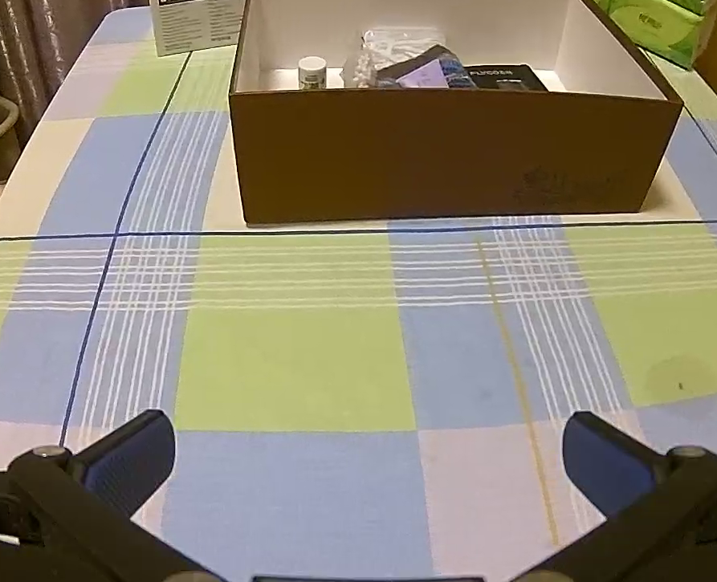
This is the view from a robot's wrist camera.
(1) Please tell me the depth of point (549, 99) as seen from the camera. (in inches)
Solution: 15.2
(2) What's the distance from my viewpoint to point (230, 549) (inches)?
Solution: 11.7
(3) In terms of distance to the camera, which is greater: point (371, 185) or point (515, 519)?
Solution: point (371, 185)
(4) Can you estimate how far point (371, 185) is from point (372, 306) (inches)?
Solution: 3.6
(5) Along the viewing direction, how far away is point (205, 14) (inches)?
Solution: 24.1
(6) the camera and point (203, 413) more than 8.2 inches apart? Answer yes or no.
Solution: Yes.
(7) What is the true 3D distance from point (515, 519) to point (230, 549) (inches)?
Solution: 6.2
(8) From the camera, how far is point (372, 306) (inches)?
Solution: 16.3
